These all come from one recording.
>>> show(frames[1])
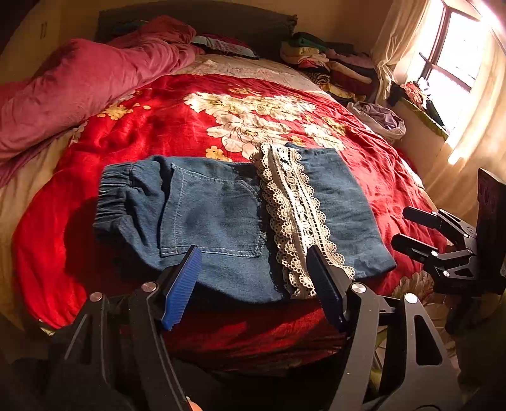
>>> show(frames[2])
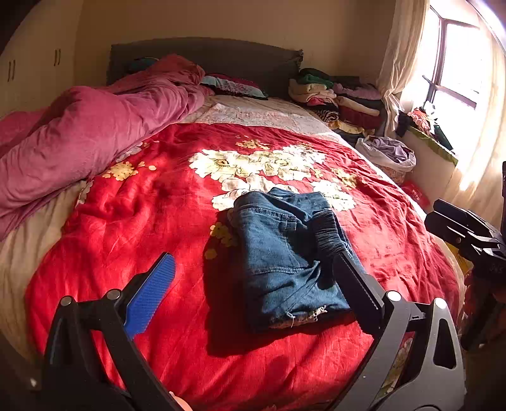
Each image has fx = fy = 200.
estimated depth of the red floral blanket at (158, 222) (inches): 10.8
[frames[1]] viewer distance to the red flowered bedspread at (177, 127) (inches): 11.7
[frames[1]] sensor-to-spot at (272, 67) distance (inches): 46.0
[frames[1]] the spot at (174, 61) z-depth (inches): 26.1
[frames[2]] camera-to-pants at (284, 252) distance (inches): 9.0
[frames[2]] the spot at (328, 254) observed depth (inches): 8.3
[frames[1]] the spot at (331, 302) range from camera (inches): 2.8
